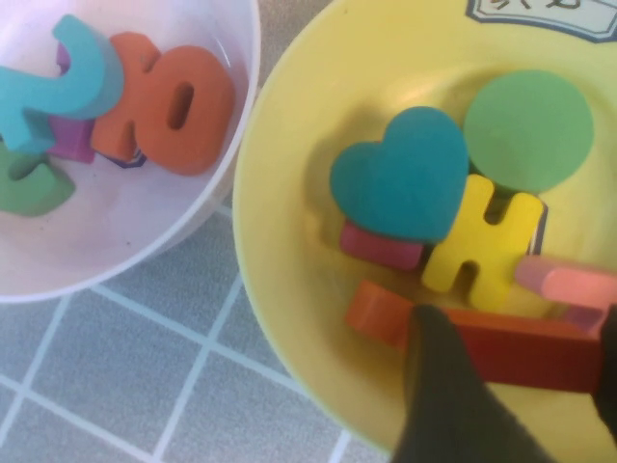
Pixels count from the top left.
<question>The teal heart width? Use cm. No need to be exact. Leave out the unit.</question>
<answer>3</answer>
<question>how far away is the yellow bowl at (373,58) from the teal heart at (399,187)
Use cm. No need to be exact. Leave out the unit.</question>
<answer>4</answer>
